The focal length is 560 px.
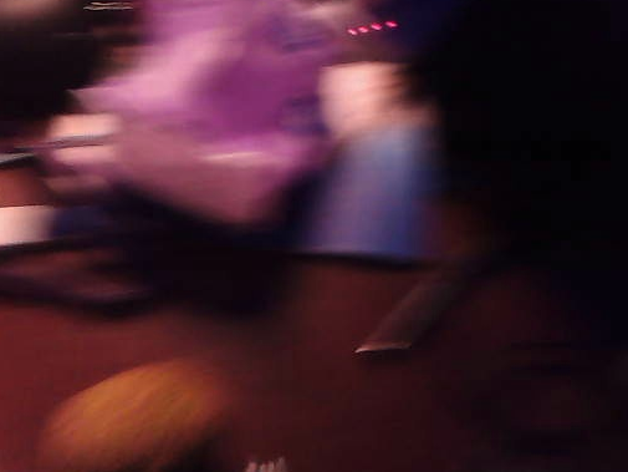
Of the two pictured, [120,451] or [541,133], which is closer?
[120,451]

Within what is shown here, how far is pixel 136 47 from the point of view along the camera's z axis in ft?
1.231

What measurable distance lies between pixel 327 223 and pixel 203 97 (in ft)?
0.353

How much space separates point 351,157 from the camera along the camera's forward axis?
1.204 feet

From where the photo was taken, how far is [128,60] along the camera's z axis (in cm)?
37.1

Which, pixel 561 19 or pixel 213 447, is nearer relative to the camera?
pixel 213 447

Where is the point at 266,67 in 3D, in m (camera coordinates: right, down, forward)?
(-0.025, -0.088, 0.299)

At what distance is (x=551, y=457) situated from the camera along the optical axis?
29.4cm

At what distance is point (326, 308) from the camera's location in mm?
324

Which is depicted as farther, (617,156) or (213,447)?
(617,156)

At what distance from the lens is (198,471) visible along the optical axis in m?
0.274

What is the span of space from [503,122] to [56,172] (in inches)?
11.60

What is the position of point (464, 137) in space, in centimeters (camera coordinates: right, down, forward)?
(10.3, -6.7, 38.7)

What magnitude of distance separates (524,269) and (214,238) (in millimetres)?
190

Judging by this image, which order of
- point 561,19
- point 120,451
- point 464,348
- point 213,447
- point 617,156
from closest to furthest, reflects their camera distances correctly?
point 120,451, point 213,447, point 464,348, point 617,156, point 561,19

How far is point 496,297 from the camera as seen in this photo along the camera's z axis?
0.339 m

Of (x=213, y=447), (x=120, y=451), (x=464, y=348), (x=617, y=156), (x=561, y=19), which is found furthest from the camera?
(x=561, y=19)

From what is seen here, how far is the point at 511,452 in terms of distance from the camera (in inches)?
11.61

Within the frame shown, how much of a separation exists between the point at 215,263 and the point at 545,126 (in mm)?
248

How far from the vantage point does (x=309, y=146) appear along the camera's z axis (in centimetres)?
30.6

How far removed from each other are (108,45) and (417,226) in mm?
226

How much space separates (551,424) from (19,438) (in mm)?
273

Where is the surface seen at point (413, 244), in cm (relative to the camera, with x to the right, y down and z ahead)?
(6.1, 0.5, 34.4)
